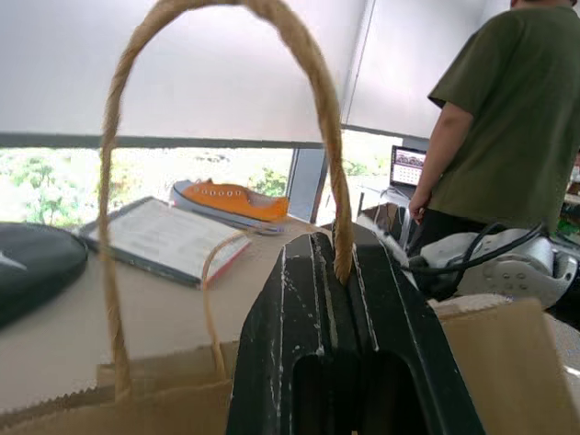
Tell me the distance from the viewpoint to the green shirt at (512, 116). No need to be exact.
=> 0.97 m
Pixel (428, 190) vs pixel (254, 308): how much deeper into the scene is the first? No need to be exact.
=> 1.06 m
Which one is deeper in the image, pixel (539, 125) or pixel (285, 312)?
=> Pixel (539, 125)
